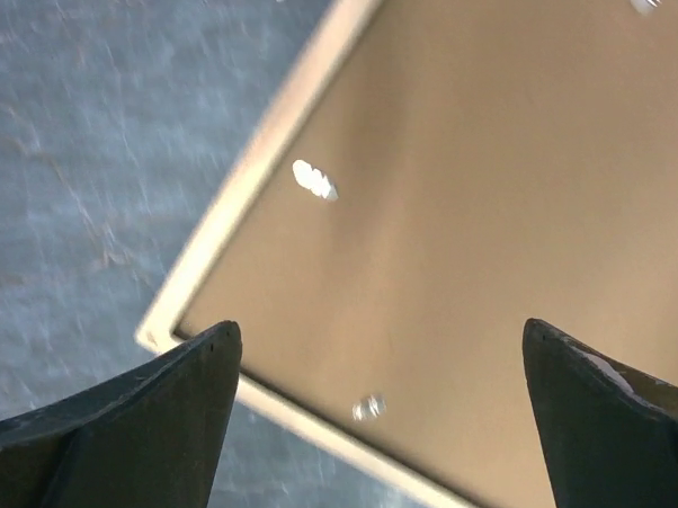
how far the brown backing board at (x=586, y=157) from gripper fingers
about 17.3 centimeters
